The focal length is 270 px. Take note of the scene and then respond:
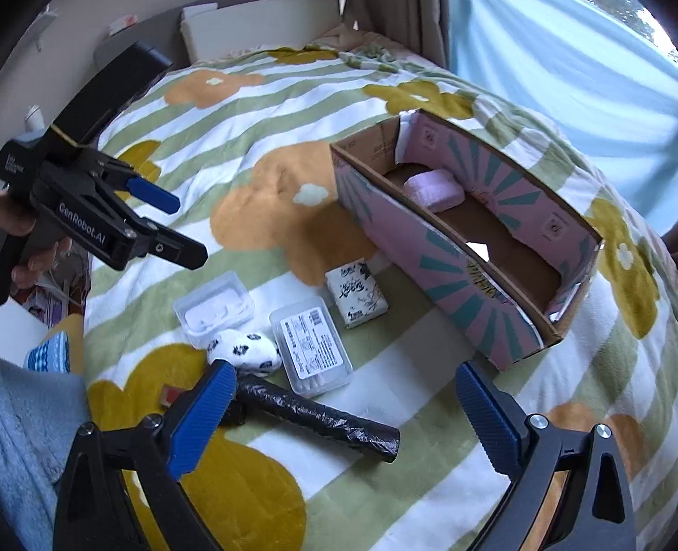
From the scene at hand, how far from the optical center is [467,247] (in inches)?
8.08

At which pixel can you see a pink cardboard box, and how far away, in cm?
(466,268), 21.3 cm

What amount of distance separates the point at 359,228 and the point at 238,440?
0.279m

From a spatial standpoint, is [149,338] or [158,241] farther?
[149,338]

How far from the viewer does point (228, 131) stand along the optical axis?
1.544 ft

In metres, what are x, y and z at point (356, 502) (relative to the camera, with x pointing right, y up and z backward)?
(0.014, -0.196, -0.173)

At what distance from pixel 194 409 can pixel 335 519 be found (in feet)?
0.616

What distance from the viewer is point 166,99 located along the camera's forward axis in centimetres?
50.7

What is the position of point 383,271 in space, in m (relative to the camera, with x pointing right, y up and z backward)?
(0.051, 0.005, -0.309)

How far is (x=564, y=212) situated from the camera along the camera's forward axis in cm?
22.7

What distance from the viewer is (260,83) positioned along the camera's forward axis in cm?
58.0

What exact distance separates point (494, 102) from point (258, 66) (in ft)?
2.349

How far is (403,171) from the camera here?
15.37 inches

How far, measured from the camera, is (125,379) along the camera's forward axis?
194 mm

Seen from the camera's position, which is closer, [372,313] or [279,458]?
[279,458]

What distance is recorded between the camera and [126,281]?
0.277m

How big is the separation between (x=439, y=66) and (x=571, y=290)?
93.4 centimetres

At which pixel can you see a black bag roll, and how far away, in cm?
(316, 416), 20.0 cm

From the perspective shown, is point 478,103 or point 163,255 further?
point 478,103

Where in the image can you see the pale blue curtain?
[563,74]
